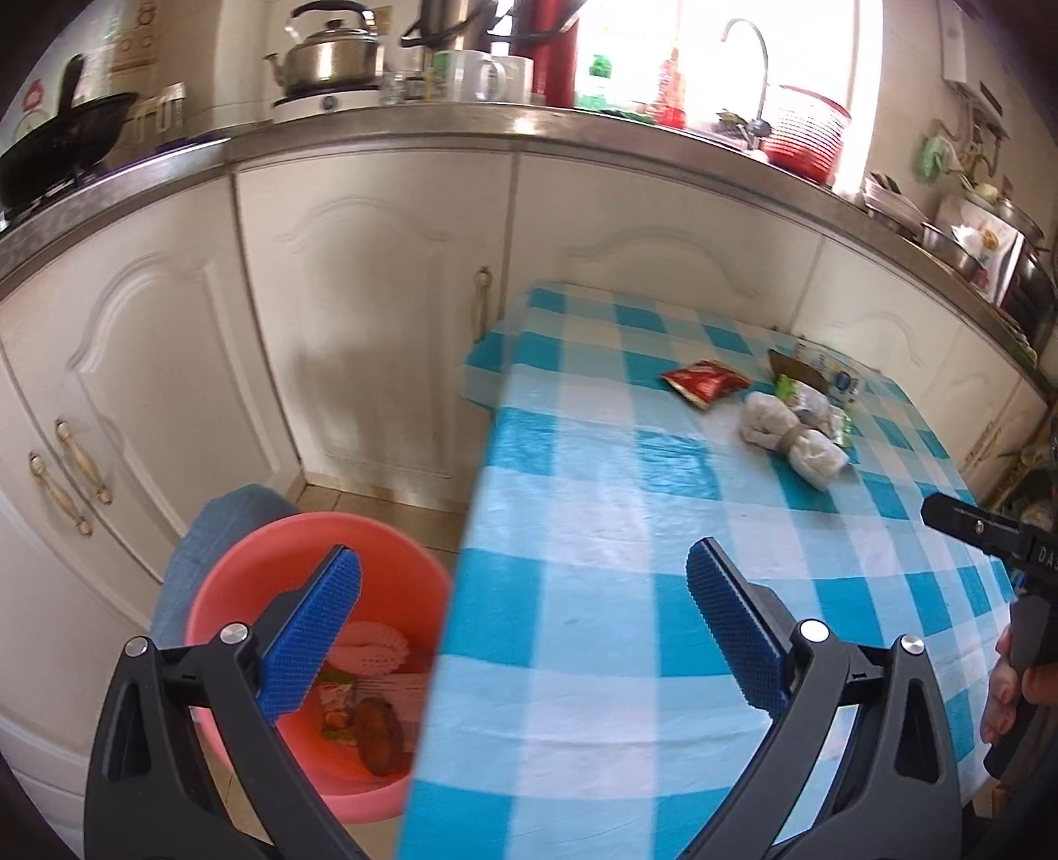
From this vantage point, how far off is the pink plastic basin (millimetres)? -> 317 mm
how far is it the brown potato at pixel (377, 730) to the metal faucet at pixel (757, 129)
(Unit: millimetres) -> 1145 mm
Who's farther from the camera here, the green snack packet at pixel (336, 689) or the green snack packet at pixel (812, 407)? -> the green snack packet at pixel (336, 689)
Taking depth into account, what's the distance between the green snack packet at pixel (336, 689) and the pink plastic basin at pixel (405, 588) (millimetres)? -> 185 mm
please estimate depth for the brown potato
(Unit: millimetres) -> 306 mm
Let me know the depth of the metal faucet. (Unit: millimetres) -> 556 mm
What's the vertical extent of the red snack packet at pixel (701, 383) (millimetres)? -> 19 mm
